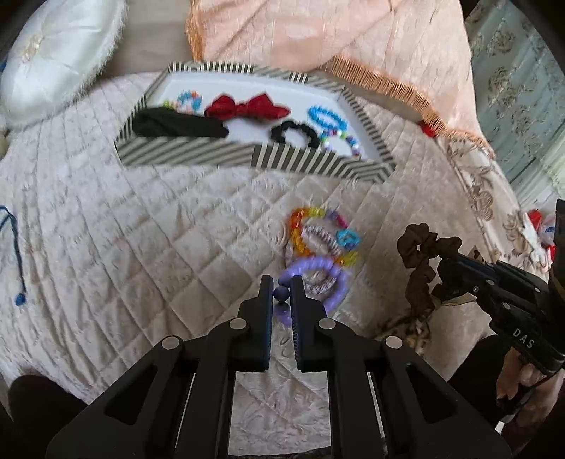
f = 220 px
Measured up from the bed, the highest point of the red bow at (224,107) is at 0.031 m.
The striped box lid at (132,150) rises 0.036 m from the bed.
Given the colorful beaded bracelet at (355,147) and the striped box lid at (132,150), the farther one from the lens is the colorful beaded bracelet.
